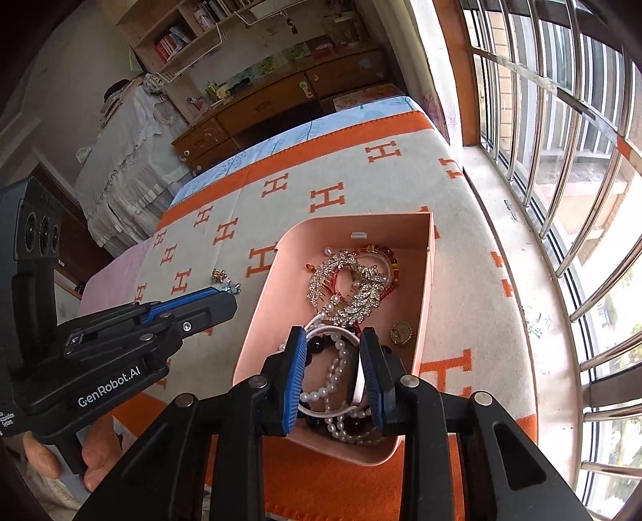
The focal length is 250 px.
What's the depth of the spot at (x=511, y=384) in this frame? Around 13.2 centimeters
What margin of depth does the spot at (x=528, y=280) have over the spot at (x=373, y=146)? Around 13.2 centimeters
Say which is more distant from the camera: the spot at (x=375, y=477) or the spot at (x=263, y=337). The spot at (x=263, y=337)
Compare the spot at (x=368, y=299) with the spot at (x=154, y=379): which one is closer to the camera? The spot at (x=154, y=379)
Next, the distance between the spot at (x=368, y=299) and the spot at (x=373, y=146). Around 25.5 centimeters
